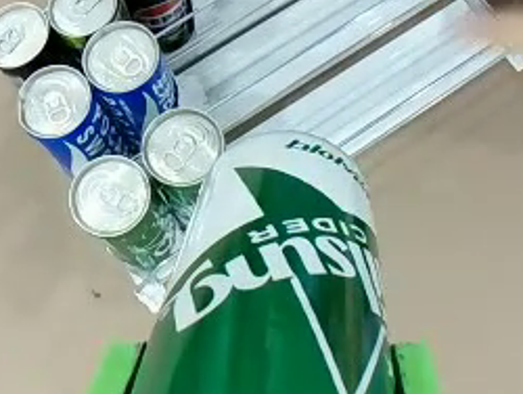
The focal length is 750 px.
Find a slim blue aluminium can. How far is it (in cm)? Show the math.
Pixel: (65, 118)
Endpoints: (36, 137), (99, 100)
Size in pixels = √((99 − 36)² + (137 − 100)²) = 73 px
Real size ≈ 4.8 cm
Distance = focal length × real size / size in pixels = 750 × 4.8 / 73 = 49.3 cm
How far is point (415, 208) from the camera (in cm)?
58.2
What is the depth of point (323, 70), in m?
0.623
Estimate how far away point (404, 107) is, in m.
0.602
